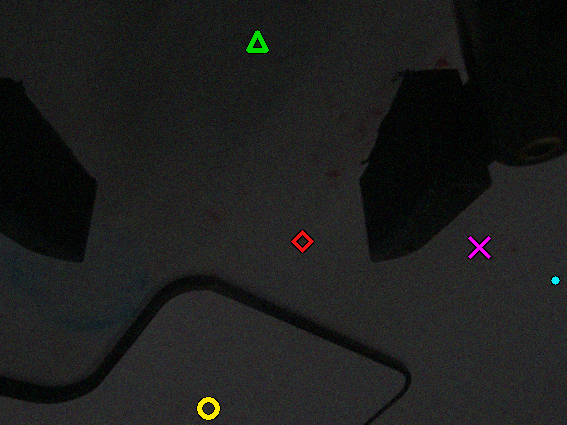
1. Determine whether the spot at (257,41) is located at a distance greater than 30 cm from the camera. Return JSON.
{"estimate": false}
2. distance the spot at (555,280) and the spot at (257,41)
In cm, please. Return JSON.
{"estimate_cm": 20.4}
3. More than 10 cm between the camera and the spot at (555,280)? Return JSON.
{"estimate": true}
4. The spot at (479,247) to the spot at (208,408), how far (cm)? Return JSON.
{"estimate_cm": 14.8}
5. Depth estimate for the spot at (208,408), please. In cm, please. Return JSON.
{"estimate_cm": 18.1}
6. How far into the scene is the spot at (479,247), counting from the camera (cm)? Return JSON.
{"estimate_cm": 18.5}
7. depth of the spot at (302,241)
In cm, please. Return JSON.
{"estimate_cm": 15.2}
